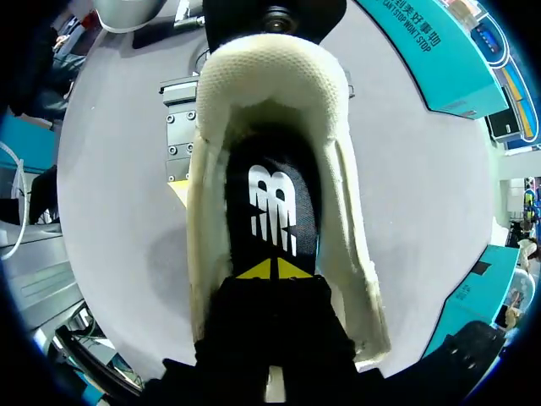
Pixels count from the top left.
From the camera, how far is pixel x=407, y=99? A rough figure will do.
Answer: 17cm
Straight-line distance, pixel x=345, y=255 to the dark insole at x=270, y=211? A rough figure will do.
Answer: 5cm
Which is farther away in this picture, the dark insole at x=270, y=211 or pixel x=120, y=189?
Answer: pixel x=120, y=189
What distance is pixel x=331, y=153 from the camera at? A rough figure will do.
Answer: 6cm
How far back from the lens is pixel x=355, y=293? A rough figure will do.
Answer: 7cm
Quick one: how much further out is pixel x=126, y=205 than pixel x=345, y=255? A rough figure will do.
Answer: 7cm
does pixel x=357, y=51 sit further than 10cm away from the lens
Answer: yes
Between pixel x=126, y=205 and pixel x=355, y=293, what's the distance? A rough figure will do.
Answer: 21cm
